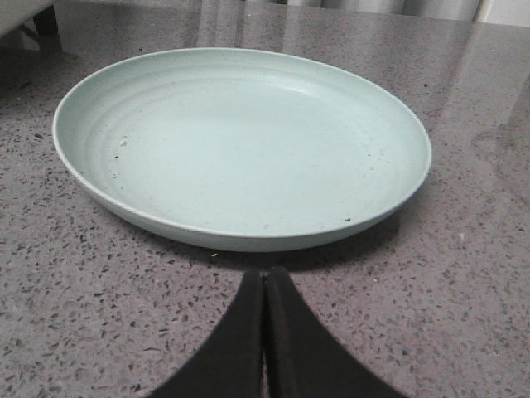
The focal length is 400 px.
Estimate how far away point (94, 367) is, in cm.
13.6
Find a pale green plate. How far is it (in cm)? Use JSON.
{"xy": [240, 145], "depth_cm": 24.9}
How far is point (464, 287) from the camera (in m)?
0.180
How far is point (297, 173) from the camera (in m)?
0.232
